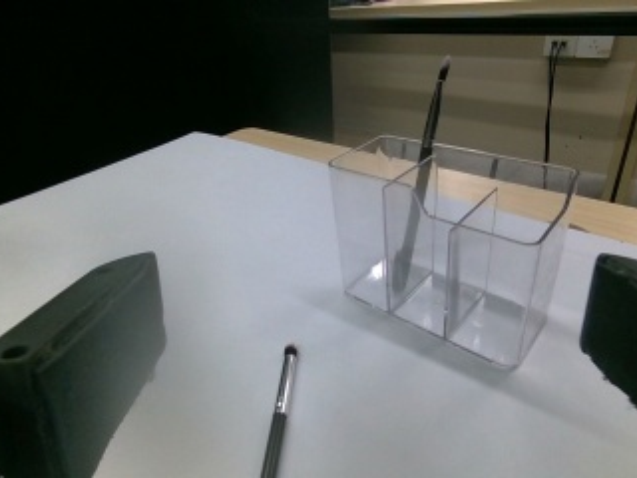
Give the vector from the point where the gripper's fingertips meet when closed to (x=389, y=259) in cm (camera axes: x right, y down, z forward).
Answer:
(3.1, 0.7, 15.3)

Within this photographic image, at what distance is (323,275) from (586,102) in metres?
1.285

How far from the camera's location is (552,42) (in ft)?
3.984

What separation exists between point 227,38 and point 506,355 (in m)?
1.242

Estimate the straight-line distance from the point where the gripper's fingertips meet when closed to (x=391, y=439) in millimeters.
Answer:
142

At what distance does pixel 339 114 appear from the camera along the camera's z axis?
1845 millimetres

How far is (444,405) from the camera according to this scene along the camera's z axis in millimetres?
228

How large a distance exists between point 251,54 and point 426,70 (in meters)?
0.619

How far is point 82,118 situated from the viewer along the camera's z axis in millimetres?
1026

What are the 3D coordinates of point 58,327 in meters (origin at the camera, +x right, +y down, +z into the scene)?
(-0.037, 0.013, 0.063)

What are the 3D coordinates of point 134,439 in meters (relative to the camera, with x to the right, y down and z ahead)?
(-0.099, 0.107, 0.234)

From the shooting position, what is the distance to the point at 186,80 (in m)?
1.185

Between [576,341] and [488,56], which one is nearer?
[576,341]

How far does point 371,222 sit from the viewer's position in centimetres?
26.0

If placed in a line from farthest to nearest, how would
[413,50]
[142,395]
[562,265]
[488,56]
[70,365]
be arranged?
[413,50]
[488,56]
[562,265]
[142,395]
[70,365]

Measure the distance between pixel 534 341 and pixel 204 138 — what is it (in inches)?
21.55

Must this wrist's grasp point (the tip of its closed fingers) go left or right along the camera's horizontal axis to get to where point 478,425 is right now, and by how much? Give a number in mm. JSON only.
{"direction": "right", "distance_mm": 69}

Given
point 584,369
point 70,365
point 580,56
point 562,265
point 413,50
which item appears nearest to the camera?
point 70,365

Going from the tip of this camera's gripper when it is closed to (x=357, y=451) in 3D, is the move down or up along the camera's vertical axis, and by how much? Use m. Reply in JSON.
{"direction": "down", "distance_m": 0.098}

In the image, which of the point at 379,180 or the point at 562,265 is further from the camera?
the point at 562,265

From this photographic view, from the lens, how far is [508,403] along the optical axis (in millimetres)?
224

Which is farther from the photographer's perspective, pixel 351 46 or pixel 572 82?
pixel 351 46

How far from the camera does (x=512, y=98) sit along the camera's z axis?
1369mm

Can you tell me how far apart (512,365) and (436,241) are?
0.274 feet

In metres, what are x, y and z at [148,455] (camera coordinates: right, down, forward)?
(-0.088, 0.112, 0.225)

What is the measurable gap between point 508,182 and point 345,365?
0.144 meters

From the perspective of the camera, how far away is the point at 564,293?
0.285m
